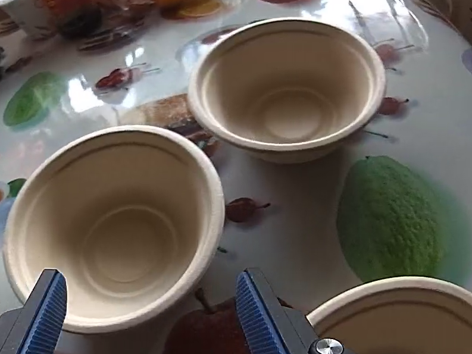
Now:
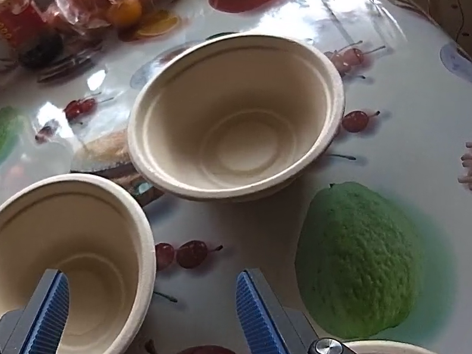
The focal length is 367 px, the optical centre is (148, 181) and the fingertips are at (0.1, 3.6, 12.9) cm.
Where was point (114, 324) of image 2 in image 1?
[164, 275]
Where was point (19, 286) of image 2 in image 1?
[67, 233]
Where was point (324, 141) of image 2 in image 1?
[364, 117]
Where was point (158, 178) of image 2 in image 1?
[223, 133]
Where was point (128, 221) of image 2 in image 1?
[192, 172]
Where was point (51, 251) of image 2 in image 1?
[102, 201]
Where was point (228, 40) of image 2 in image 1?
[281, 22]
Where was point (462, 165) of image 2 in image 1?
out of view
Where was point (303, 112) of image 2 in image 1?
[344, 93]
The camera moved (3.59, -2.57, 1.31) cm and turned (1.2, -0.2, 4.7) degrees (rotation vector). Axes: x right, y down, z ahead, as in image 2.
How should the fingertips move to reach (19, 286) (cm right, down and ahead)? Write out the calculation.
Match in image 1: (67, 233)
Lens distortion: too large to triangulate
Estimated depth ≈ 23.0 cm
Right of the camera ≈ -8.7 cm
Down from the camera ≈ 7.1 cm
Offset = (right, down, depth) − fingertips = (-8.7, 7.1, 23.0) − (0.1, 3.6, 12.9) = (-8.8, 3.5, 10.1) cm
Would the fingertips close on that exact spot? no
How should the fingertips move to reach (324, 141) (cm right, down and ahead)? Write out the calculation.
Match in image 1: (364, 117)
Lens distortion: too large to triangulate
Estimated depth ≈ 16.1 cm
Right of the camera ≈ 8.4 cm
Down from the camera ≈ -1.9 cm
Offset = (right, down, depth) − fingertips = (8.4, -1.9, 16.1) − (0.1, 3.6, 12.9) = (8.3, -5.5, 3.2) cm
Would the fingertips close on that exact spot? no
